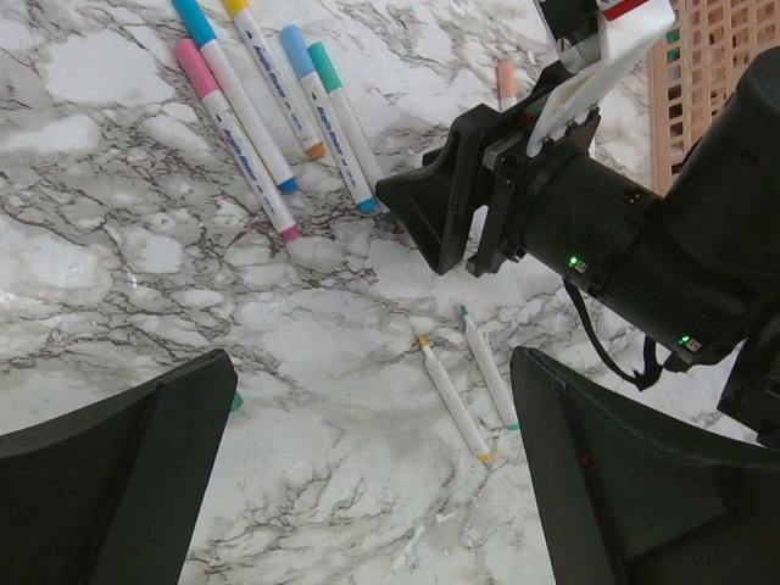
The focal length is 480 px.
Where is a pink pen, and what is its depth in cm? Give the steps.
Pixel: (188, 55)
Edge pixels: (180, 42), (293, 239)
Size in the image = √((293 - 180)² + (239 - 42)²) = 227 px
Real size ≈ 12.3 cm
Distance from the camera = focal length × real size / size in the image = 480 × 12.3 / 227 = 26.0 cm
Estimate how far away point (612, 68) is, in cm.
18.0
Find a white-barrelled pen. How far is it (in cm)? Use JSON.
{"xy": [436, 372], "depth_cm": 34.6}
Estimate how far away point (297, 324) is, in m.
0.298
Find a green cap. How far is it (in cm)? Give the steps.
Pixel: (318, 54)
Edge pixels: (313, 44), (334, 89)
Size in the image = √((334 - 313)² + (89 - 44)²) = 50 px
Real size ≈ 3.1 cm
Distance from the camera = focal length × real size / size in the image = 480 × 3.1 / 50 = 29.8 cm
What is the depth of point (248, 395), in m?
0.280
